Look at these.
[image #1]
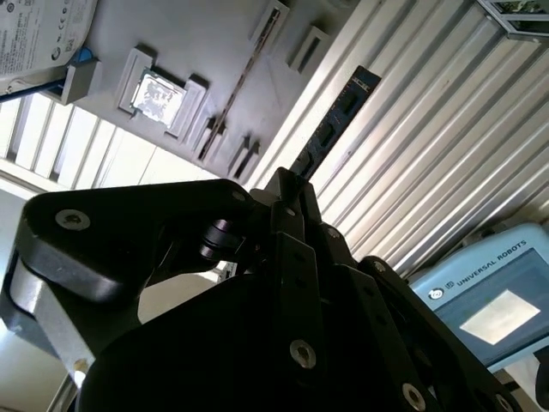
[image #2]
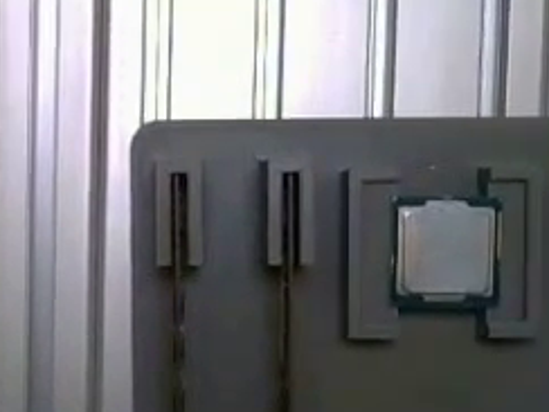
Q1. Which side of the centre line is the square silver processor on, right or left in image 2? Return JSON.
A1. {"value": "right"}

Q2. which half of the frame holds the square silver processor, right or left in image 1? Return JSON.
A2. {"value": "left"}

